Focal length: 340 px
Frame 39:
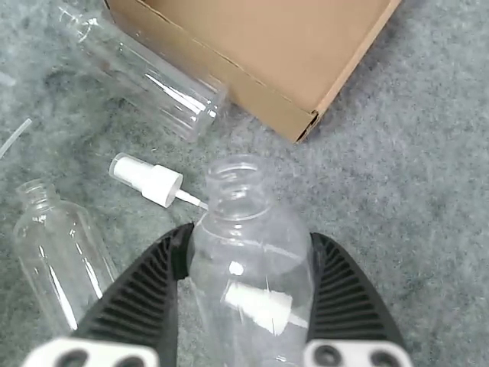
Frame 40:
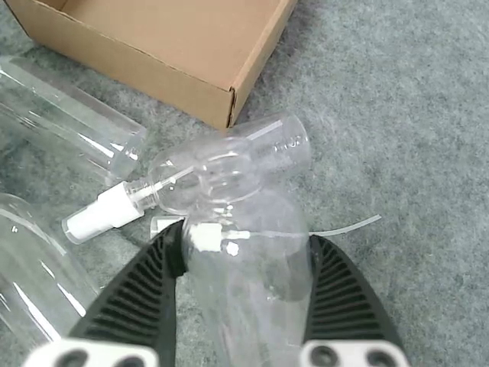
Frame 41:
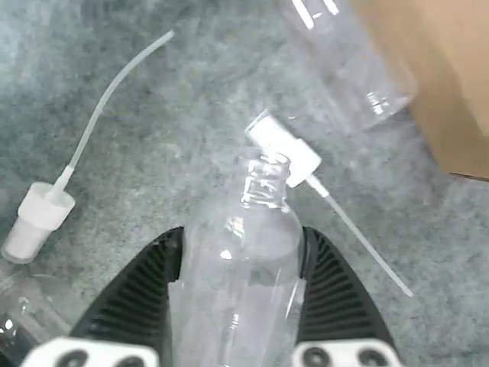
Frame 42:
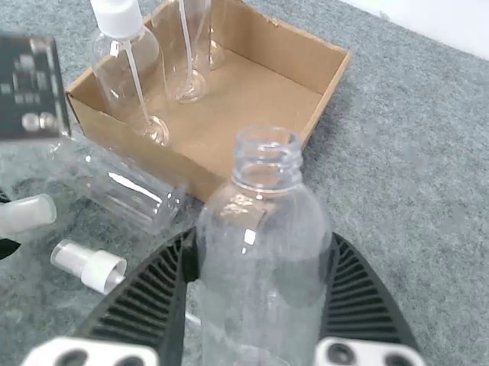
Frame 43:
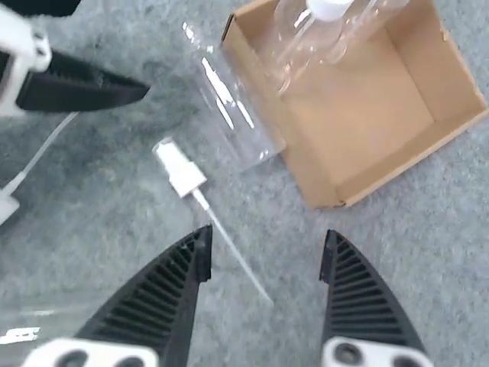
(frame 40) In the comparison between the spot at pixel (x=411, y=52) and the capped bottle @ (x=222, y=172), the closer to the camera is the capped bottle @ (x=222, y=172).
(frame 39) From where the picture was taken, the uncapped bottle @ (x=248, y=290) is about twelve centimetres away.
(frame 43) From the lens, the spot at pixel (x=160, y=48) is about twenty-seven centimetres away.
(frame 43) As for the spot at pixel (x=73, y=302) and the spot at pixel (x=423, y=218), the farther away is the spot at pixel (x=423, y=218).
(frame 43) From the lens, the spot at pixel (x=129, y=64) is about twenty-six centimetres away.
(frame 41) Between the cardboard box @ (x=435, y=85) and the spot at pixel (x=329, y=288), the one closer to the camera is the spot at pixel (x=329, y=288).
